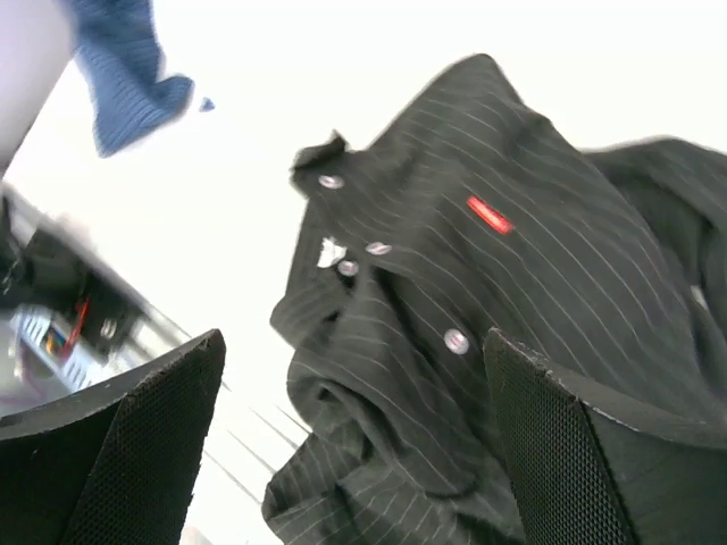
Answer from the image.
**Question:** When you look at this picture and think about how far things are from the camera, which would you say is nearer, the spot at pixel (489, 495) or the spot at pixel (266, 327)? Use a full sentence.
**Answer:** Between the spot at pixel (489, 495) and the spot at pixel (266, 327), the one more in the foreground is the spot at pixel (489, 495).

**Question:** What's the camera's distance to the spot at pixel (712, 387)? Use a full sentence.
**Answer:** The spot at pixel (712, 387) is at a depth of 26.3 cm.

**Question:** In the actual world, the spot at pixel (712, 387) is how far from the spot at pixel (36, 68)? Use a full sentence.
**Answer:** The straight-line distance between the spot at pixel (712, 387) and the spot at pixel (36, 68) is 81.3 cm.

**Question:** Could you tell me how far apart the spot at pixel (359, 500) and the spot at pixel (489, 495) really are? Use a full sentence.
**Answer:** In the real scene, the spot at pixel (359, 500) and the spot at pixel (489, 495) are separated by 12.3 cm, point to point.

